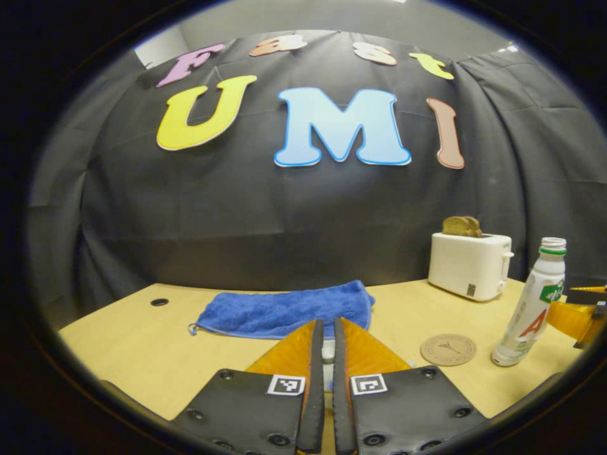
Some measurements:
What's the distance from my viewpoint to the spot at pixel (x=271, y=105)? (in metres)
approx. 0.514 metres
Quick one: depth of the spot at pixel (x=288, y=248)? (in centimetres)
approx. 53.2 centimetres
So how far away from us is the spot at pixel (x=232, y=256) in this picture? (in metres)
approx. 0.539 metres
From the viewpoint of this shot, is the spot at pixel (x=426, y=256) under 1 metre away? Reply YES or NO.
YES
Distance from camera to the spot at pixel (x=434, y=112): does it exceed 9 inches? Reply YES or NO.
YES
